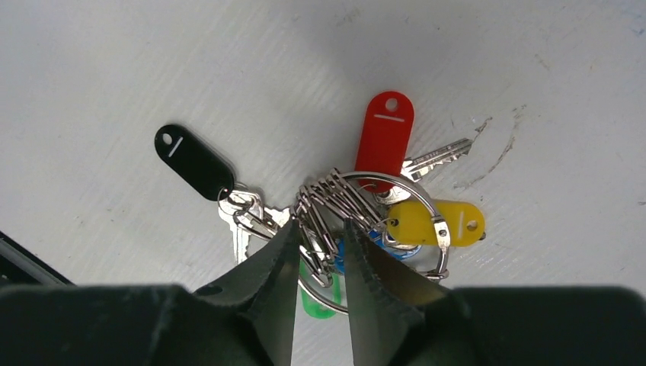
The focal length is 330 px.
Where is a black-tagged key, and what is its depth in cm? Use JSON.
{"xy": [187, 155], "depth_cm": 16.9}
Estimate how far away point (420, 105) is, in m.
0.152
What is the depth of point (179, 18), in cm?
15.1
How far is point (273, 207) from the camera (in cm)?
17.6
